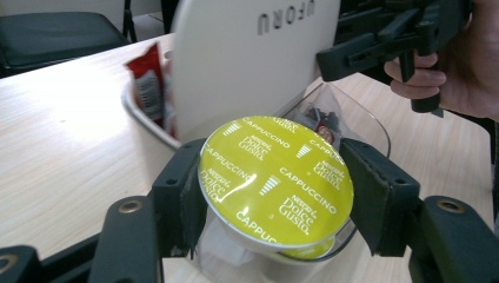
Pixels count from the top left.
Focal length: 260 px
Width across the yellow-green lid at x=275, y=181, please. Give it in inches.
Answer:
roughly 1.9 in
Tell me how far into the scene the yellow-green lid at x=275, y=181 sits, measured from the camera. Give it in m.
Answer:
roughly 0.079 m
